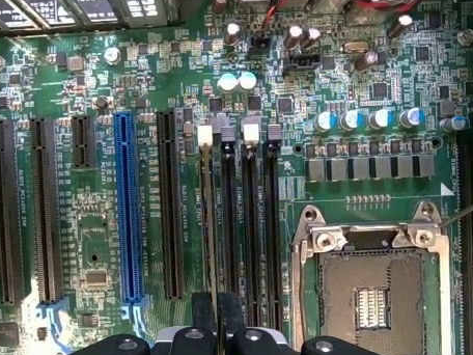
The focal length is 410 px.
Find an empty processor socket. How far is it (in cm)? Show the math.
Location: (370, 301)
Endpoints: (322, 305), (422, 305)
Span in pixels = 422 - 322 = 100 px
True span ≈ 4.9 cm
Distance = focal length * true span / span in pixels = 410 * 4.9 / 100 = 20.1 cm
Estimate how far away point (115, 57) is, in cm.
20.1
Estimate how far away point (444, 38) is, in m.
0.196
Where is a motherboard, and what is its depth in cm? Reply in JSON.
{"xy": [91, 93], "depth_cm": 20.4}
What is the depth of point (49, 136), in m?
0.200
